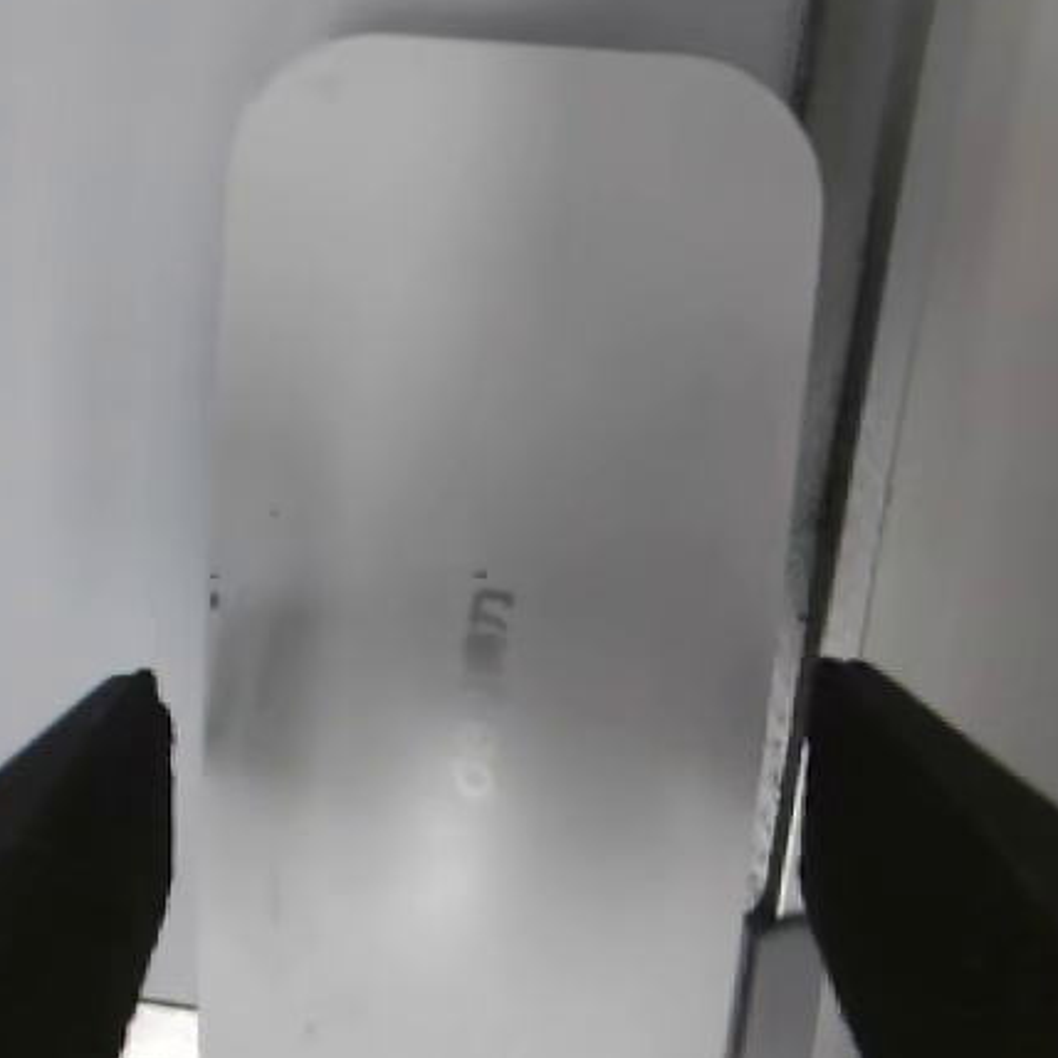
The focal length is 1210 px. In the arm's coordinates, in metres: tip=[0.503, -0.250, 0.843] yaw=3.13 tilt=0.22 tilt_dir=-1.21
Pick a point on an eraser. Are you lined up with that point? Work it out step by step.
Eraser: pixel (512, 567)
Going straight down, the gripper lands at: (489, 689)
Gap right in the picture ≈ 0.002 m
Gap up in the picture ≈ 0.013 m
Picture right, in the arm's axes = (cos(yaw), sin(yaw)) = (cos(3.13), sin(3.13)) = (-1.000, 0.012)
Picture up, in the arm's axes = (-sin(yaw), cos(yaw)) = (-0.012, -1.000)
Move = gap right × picture right + gap up × picture up = 0.002 × (-1.000, 0.012) + 0.013 × (-0.012, -1.000) = (-0.002, -0.013) m
New position = tip + move = (0.503, -0.250) + (-0.002, -0.013) = (0.501, -0.263) m
Distance to move = √((-0.002)² + (-0.013)²) = 0.013 m
Lined up (within 0.02 m)? 0.013 < 0.02, so yes
